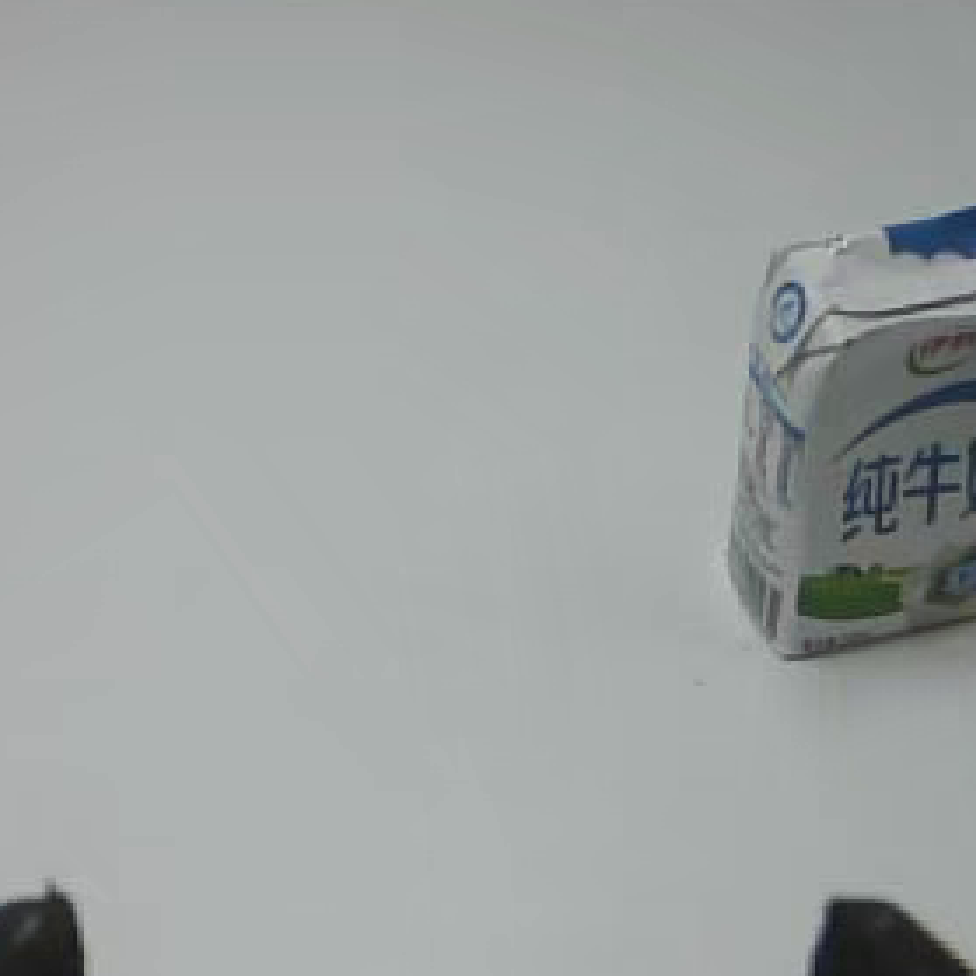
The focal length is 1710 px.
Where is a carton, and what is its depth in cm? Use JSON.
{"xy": [914, 351], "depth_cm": 38.3}
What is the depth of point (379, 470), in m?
0.501
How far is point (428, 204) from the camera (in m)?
0.589
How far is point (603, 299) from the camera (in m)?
0.554
